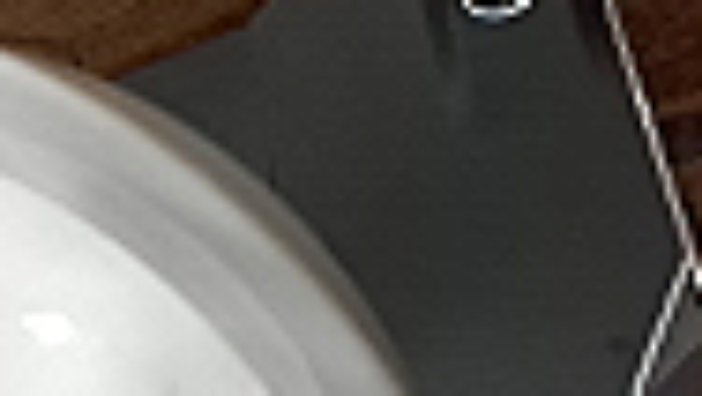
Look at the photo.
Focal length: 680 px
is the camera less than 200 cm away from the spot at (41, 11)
yes

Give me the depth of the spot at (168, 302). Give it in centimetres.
14.5 cm, roughly.

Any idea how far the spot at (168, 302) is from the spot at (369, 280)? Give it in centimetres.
About 29.6 cm, straight-line.

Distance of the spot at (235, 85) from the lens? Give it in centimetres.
Looks like 53.7 cm.

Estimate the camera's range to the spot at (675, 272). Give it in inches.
Estimated at 15.2 in.

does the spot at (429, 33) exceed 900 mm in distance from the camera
no

